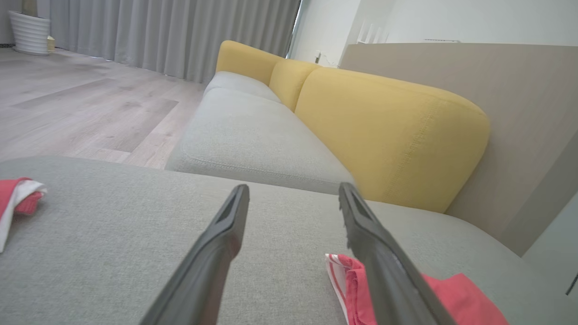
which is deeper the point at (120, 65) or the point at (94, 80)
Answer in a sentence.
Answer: Looking at the point at (120, 65) and the point at (94, 80), the one further back is the point at (120, 65).
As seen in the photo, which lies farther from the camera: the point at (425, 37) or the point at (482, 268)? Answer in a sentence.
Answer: Of the point at (425, 37) and the point at (482, 268), the more distant from the viewpoint is the point at (425, 37).
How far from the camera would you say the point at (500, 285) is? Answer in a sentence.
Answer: The point at (500, 285) has a depth from the camera of 1.2 feet.
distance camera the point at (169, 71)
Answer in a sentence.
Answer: The point at (169, 71) lies at roughly 10.9 feet from the camera.
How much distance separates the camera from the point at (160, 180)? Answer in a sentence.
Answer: The photo places the point at (160, 180) at a depth of 1.2 feet.
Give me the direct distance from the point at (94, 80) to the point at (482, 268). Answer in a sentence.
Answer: Taking depth into account, the point at (94, 80) and the point at (482, 268) are 9.3 feet apart.
